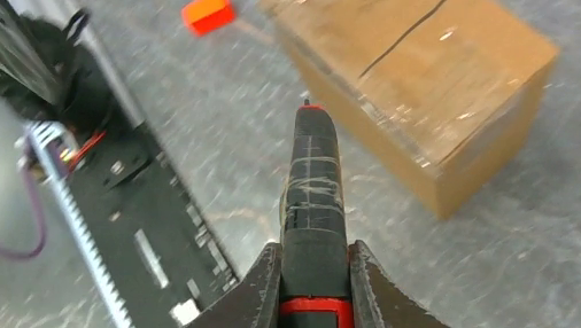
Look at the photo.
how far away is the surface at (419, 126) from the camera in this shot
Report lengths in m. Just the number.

0.321

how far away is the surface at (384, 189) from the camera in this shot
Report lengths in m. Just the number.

0.476

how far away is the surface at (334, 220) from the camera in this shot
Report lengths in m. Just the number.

0.132

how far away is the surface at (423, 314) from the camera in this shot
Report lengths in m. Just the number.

0.088

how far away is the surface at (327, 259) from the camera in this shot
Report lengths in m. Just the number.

0.119

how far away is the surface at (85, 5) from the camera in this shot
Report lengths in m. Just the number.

0.673

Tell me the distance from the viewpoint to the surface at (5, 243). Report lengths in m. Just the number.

0.586

